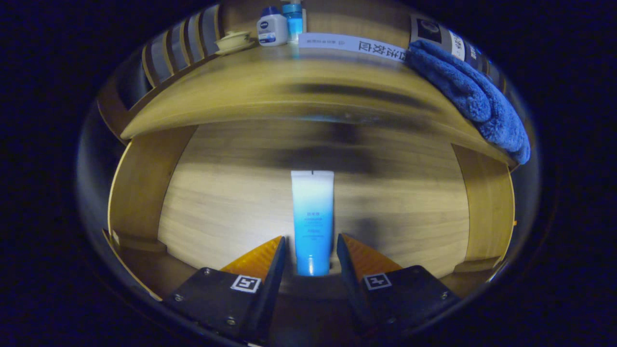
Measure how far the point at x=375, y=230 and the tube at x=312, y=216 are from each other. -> Approx. 7.0 centimeters
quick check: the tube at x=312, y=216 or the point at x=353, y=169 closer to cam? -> The tube at x=312, y=216
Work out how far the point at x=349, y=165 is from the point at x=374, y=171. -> Approx. 3.1 centimeters
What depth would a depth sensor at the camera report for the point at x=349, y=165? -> Approx. 17.8 centimeters
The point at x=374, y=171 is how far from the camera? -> Approx. 17.4 centimeters
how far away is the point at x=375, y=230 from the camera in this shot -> Approx. 15.0 centimeters
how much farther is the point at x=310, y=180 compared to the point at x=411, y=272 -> Approx. 9.6 centimeters
